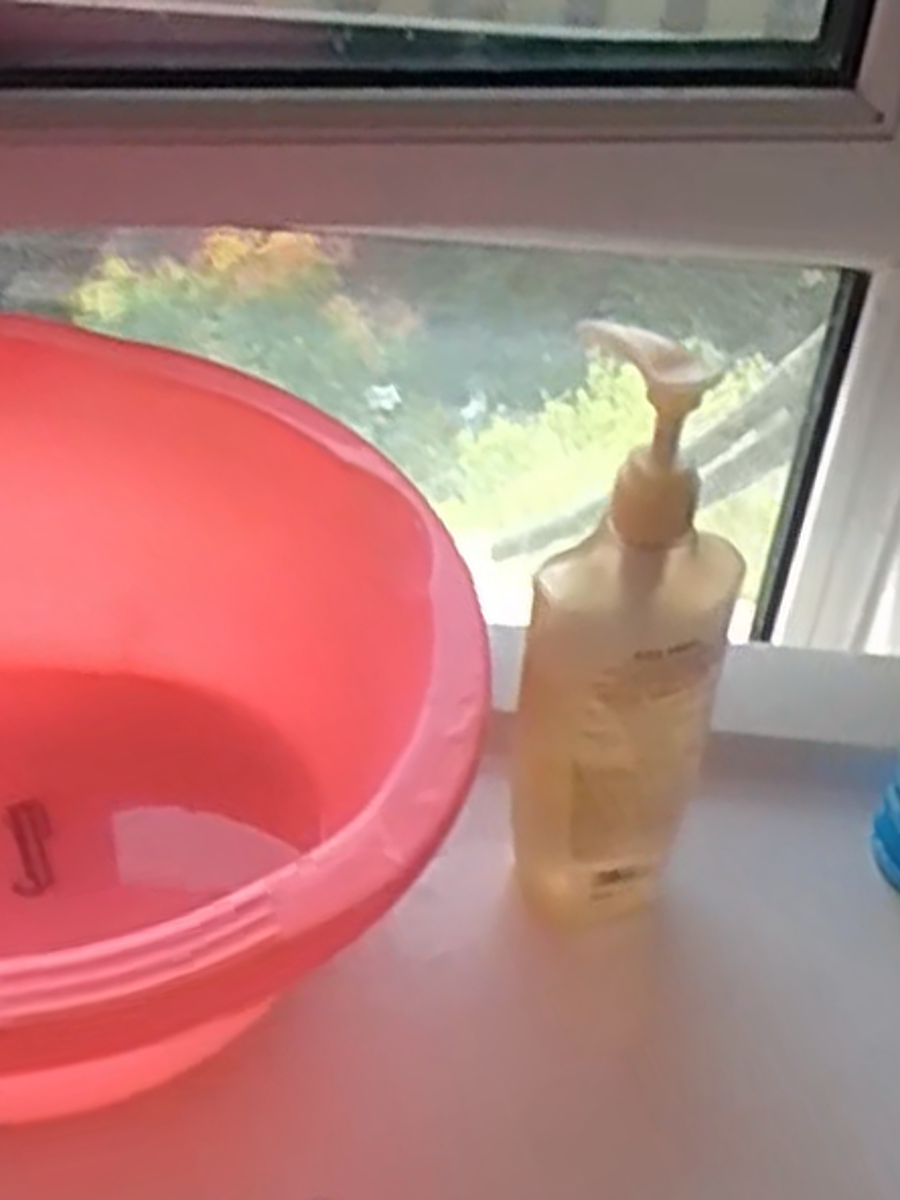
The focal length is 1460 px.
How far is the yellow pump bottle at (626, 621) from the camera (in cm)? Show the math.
Edge pixels: (683, 346), (574, 923)
Physical size: about 23.6 cm
Size in the image = sqrt((683 - 574)^2 + (923 - 346)^2) = 587 px
Distance from the camera = focal length * physical size / size in the image = 1460 * 23.6 / 587 = 58.7 cm
